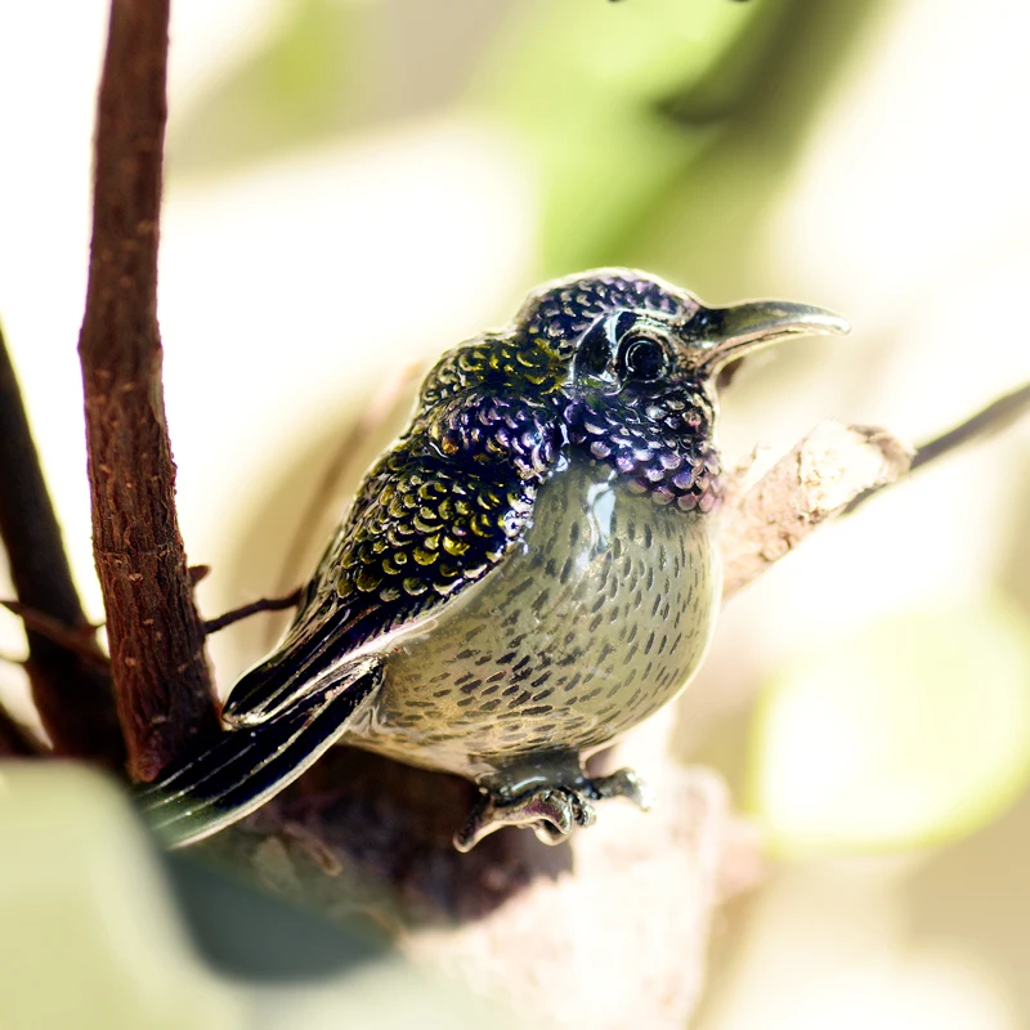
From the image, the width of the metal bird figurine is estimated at 0.026 m.
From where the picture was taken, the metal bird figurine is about 0.114 m away.
